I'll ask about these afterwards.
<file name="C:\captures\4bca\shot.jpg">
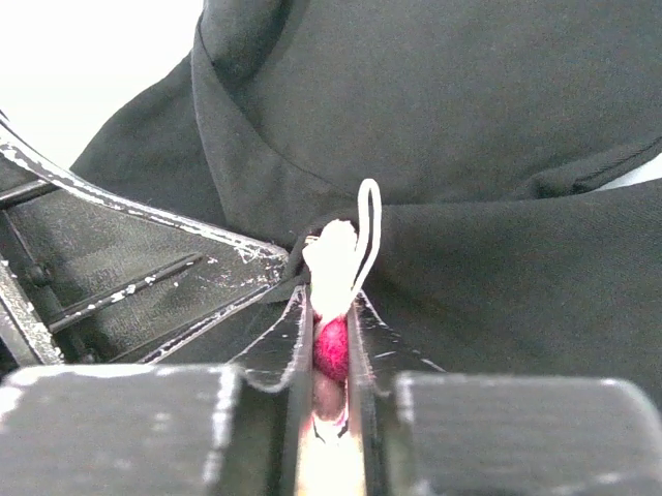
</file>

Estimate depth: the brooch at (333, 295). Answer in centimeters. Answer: 13.2 centimetres
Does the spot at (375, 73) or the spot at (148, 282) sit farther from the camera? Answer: The spot at (375, 73)
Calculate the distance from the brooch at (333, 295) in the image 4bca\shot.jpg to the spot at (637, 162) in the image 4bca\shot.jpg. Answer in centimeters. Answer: 11.0 centimetres
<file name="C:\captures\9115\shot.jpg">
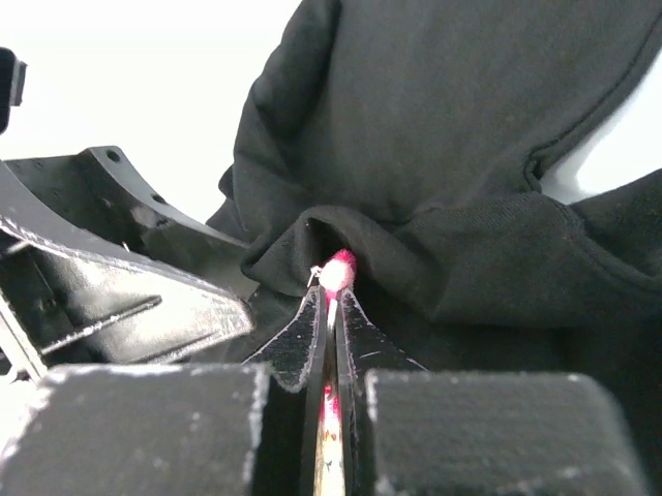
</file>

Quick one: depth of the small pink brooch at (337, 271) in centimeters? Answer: 13.8 centimetres
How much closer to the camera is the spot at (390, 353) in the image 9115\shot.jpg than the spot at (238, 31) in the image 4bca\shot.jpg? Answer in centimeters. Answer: 8.3 centimetres
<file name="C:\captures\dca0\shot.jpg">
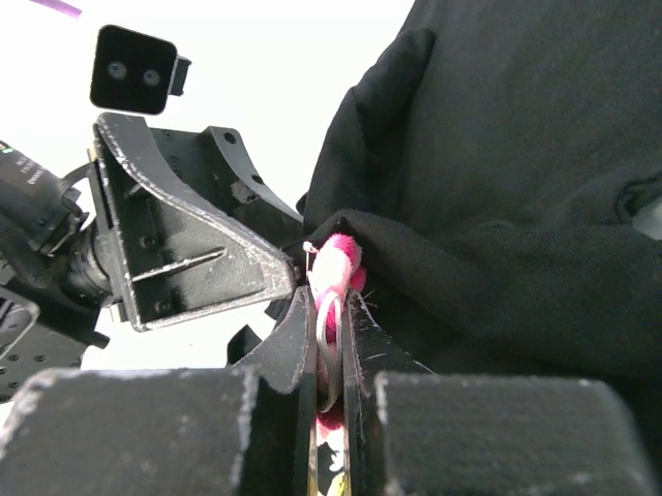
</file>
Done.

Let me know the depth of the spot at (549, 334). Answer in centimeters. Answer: 11.0 centimetres
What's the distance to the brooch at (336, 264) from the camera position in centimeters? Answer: 13.2 centimetres
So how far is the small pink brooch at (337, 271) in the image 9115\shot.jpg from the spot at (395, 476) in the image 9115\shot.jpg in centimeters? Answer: 10.9 centimetres
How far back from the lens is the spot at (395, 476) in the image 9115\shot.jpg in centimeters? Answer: 2.9 centimetres
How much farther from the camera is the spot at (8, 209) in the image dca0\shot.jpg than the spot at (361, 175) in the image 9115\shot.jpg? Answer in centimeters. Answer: 2.6 centimetres
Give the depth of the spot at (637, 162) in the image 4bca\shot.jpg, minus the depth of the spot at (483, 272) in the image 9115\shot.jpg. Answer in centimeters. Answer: 2.7 centimetres
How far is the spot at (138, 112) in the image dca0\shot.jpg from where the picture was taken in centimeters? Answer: 19.9 centimetres
